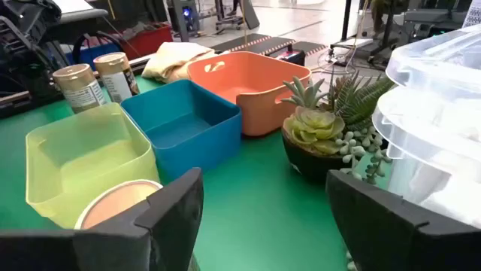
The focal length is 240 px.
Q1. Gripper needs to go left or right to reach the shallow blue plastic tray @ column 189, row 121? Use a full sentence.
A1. To bring the tool in line with the shallow blue plastic tray @ column 189, row 121, nudge it left.

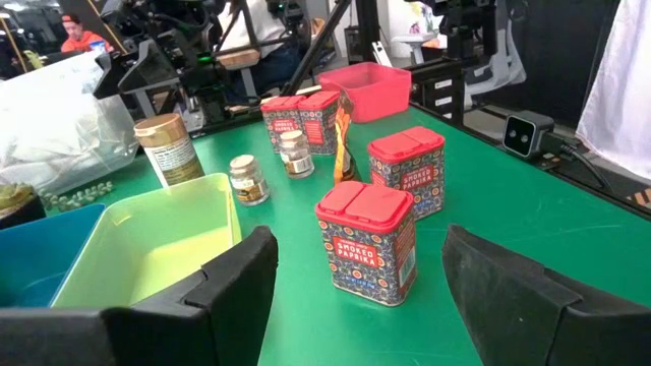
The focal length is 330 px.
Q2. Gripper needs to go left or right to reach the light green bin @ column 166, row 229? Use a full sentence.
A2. To bring the tool in line with the light green bin @ column 166, row 229, nudge it left.

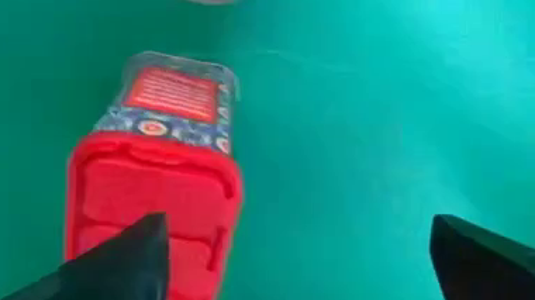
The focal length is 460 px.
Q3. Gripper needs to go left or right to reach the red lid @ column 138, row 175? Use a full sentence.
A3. To bring the tool in line with the red lid @ column 138, row 175, nudge it left.

